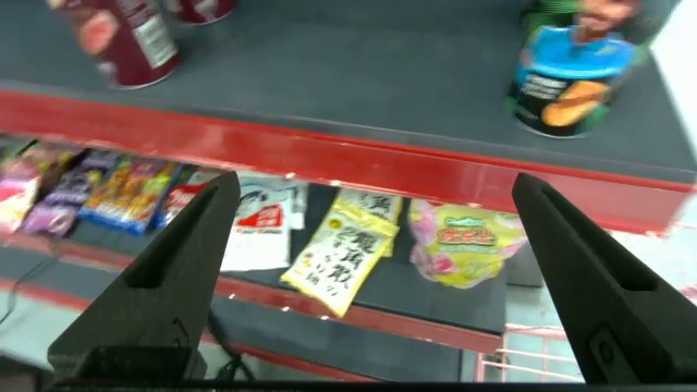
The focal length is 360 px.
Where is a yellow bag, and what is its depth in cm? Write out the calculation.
Location: (328, 272)
Edge pixels: (312, 296), (367, 212)
Apparent size = √((367 − 312)² + (296 − 212)²) = 100 px
True size ≈ 18.8 cm
Depth = focal length × true size / apparent size = 360 × 18.8 / 100 = 67.7 cm
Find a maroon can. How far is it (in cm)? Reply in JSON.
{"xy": [120, 27], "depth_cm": 27.0}
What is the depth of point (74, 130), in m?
0.310
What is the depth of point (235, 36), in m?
0.347
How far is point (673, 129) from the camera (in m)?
0.246
